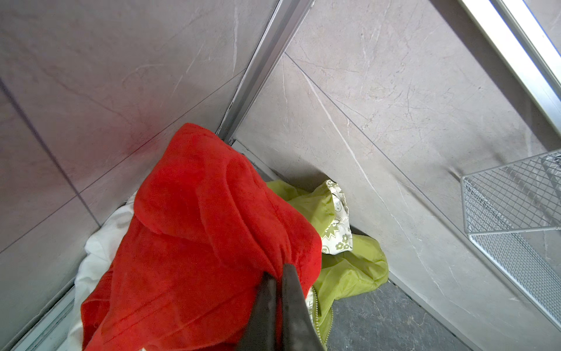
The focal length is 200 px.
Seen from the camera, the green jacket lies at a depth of 43 centimeters.
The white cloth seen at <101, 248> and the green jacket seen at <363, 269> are 46 centimeters apart.
